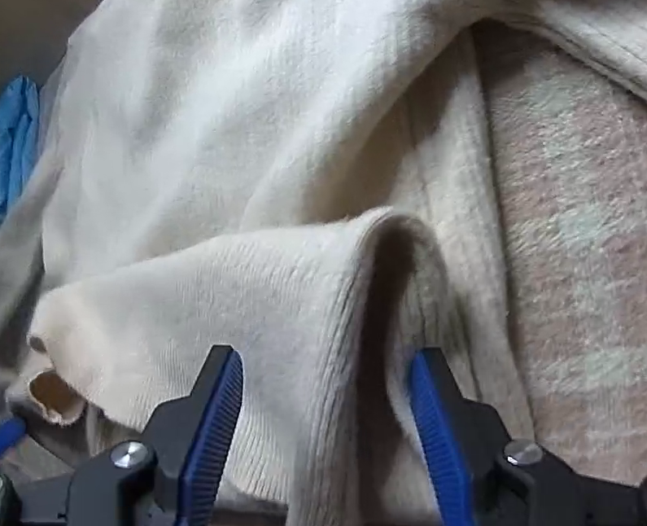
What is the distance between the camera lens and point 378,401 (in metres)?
0.133

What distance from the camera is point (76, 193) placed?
1.075 feet

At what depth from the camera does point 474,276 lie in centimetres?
12.8

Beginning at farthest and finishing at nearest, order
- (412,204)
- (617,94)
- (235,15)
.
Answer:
(235,15)
(412,204)
(617,94)

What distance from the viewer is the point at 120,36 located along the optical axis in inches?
11.17

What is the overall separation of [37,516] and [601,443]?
12.5 centimetres

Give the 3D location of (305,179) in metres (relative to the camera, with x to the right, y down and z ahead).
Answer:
(-0.006, -0.026, 0.154)

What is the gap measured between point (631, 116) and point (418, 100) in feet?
0.206

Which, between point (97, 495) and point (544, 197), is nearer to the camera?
point (97, 495)

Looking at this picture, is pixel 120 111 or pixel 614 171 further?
pixel 120 111

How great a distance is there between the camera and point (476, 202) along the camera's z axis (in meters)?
0.131

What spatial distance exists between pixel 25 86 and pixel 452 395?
1.773 ft

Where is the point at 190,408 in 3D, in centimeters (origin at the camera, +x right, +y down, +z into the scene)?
(-2.6, 2.9, 9.5)

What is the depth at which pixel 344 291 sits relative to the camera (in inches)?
4.64

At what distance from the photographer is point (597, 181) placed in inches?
4.49

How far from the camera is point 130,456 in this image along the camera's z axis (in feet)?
0.257

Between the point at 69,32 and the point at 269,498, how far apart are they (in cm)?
42.7

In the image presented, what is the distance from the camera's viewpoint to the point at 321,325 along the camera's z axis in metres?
0.122

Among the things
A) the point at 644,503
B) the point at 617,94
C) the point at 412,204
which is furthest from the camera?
the point at 412,204

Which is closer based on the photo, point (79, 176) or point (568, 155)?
point (568, 155)

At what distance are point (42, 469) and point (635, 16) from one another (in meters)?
0.519

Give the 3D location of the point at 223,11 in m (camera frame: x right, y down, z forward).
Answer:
(-0.048, -0.120, 0.215)

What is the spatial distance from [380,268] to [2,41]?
0.474 metres
